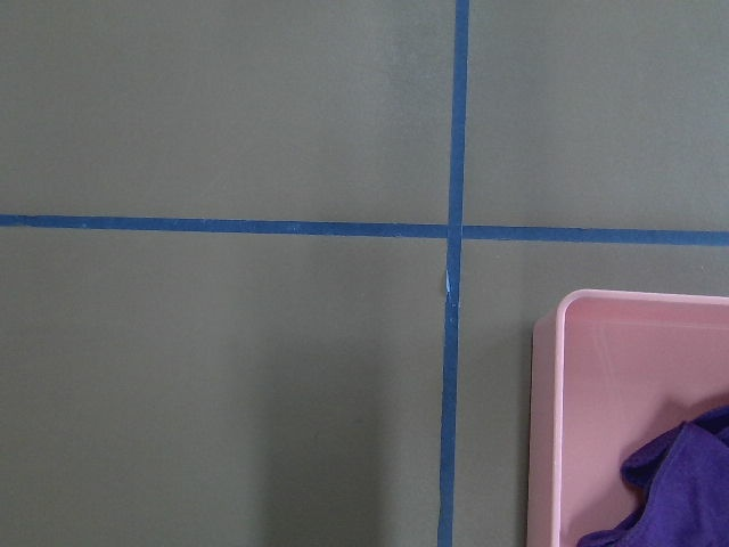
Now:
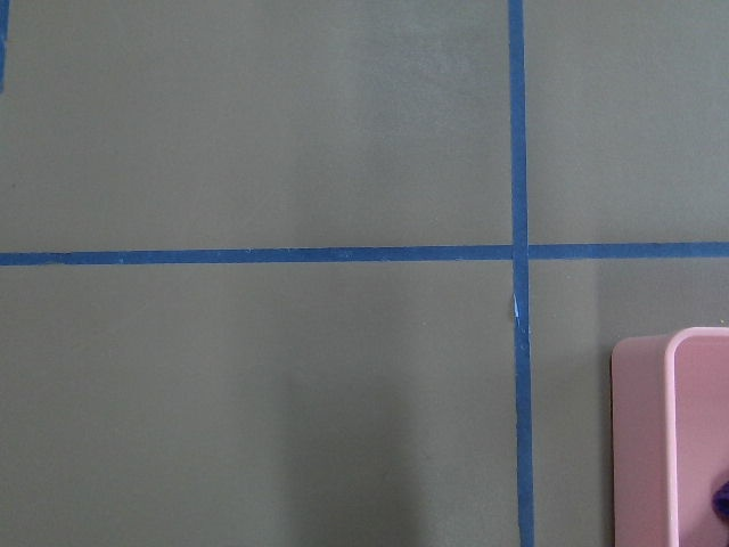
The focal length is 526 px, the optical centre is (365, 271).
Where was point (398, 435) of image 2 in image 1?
[332, 398]
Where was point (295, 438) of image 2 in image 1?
[236, 397]
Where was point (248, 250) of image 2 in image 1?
[204, 219]
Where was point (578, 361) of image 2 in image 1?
[502, 335]
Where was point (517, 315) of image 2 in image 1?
[449, 289]
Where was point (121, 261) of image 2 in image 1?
[84, 225]
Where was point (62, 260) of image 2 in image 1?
[29, 222]
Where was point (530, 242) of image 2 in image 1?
[464, 222]
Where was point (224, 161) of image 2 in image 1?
[187, 136]
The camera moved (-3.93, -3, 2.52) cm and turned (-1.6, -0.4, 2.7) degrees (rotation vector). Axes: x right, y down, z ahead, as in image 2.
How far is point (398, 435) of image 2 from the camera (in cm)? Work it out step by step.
Match in image 1: (332, 398)
Lens distortion: small
With the camera's turn undone = (332, 398) rotated by (1.6, 0.4, -2.7) degrees = (342, 384)
Disparity in x = 342 - 398 = -56 px
Pixels from centre = 342 - 365 = -23 px
Depth = (focal length * move right - pixels from centre * move ahead) / disparity = (526 * (-3.93) - (-23) * 2.52) / (-56) = (-2067.18 - (-57.96)) / (-56) = -2009.22 / (-56) = 35.9 cm
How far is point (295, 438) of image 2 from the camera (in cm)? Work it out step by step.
Match in image 1: (236, 397)
Lens distortion: small
With the camera's turn undone = (236, 397) rotated by (1.6, 0.4, -2.7) degrees = (246, 387)
Disparity in y = 387 - 438 = -51 px
Pixels from centre = 387 - 271 = 116 px
Depth = (focal length * move down - pixels from centre * move ahead) / disparity = (526 * (-3) - 116 * 2.52) / (-51) = (-1578 - 292.32) / (-51) = -1870.32 / (-51) = 36.7 cm
